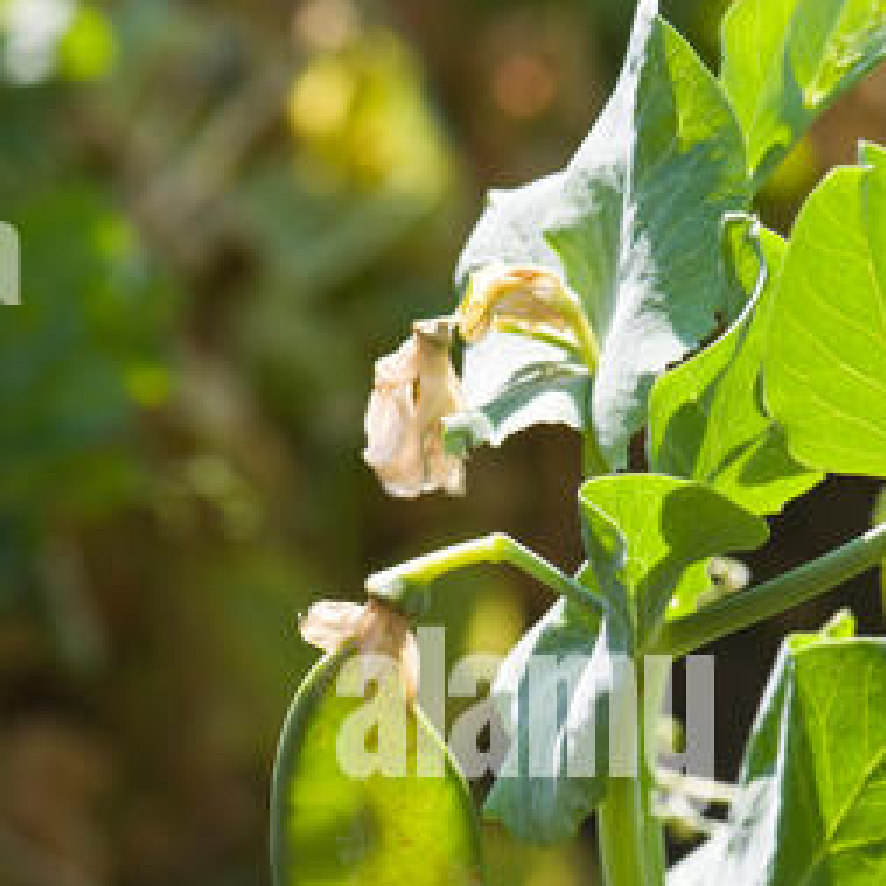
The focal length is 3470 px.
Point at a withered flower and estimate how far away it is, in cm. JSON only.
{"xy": [414, 414], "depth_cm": 32.8}
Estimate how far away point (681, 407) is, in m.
0.326
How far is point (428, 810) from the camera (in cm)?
32.4
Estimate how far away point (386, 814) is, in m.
0.324
